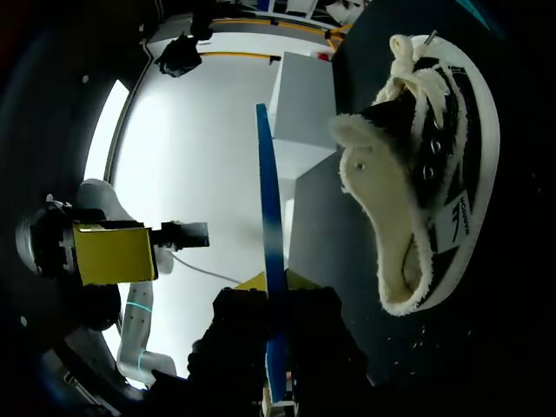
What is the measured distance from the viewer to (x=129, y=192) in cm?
129.7

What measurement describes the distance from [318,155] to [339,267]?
0.855 feet

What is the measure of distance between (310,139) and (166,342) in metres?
2.224

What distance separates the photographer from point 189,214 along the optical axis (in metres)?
1.384

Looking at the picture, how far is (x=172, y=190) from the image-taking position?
1.367 meters

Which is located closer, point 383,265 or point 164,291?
point 383,265

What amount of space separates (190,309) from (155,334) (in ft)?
2.220

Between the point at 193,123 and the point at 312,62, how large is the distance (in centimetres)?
140.1

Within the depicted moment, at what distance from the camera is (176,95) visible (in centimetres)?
140.0

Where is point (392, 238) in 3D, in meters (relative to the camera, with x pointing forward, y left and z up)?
(0.140, -0.100, -0.029)

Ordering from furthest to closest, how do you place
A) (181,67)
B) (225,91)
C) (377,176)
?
(225,91) → (181,67) → (377,176)

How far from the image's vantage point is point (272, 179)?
9.5 centimetres

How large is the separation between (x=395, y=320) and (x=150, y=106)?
2244 millimetres

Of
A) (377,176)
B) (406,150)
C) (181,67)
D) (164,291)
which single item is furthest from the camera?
(164,291)

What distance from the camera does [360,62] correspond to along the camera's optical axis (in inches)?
10.07

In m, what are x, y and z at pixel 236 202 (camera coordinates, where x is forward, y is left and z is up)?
(1.460, 0.347, 0.029)

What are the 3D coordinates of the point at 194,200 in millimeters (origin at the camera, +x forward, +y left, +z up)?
(1396, 701, 51)

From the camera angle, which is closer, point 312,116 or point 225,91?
point 312,116

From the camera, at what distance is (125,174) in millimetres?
1293

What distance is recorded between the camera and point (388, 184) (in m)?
0.132

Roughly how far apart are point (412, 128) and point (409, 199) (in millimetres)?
40

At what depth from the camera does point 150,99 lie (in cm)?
135.7
